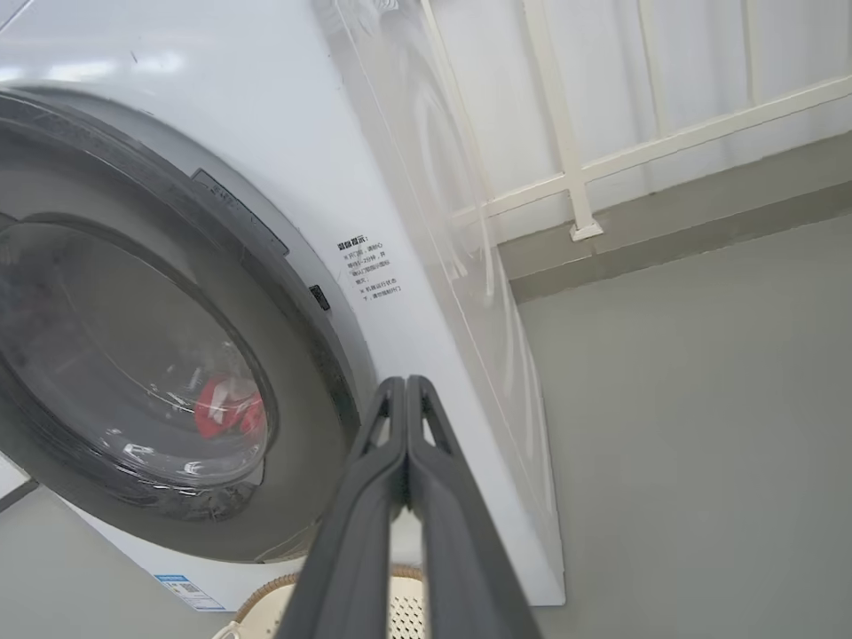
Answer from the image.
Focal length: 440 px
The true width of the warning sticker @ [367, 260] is 3.2 cm.
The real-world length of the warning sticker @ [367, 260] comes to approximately 4.6 cm.
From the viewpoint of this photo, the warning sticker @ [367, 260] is 30.3 cm away.
